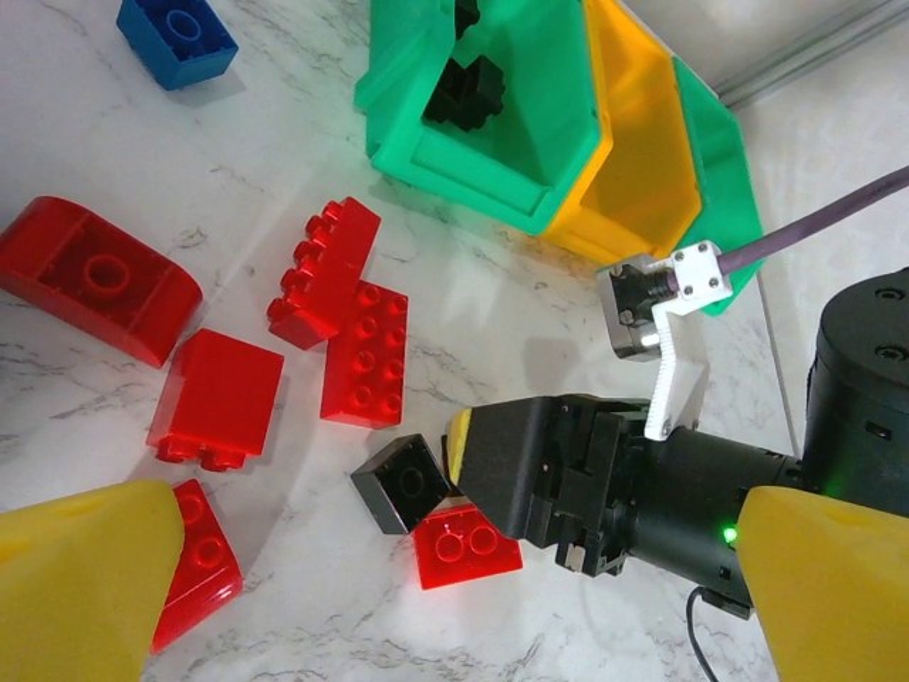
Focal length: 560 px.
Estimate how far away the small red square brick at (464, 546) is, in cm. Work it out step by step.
Real size ≈ 3.4 cm
Opposite edges: (456, 505), (472, 580)
Size in pixels = sqrt((472 - 456)^2 + (580 - 505)^2) = 77 px
Distance = focal length * real size / size in pixels = 560 * 3.4 / 77 = 24.7 cm
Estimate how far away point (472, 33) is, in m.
0.389
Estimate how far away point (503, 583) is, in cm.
29.1
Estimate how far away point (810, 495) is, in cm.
8.8
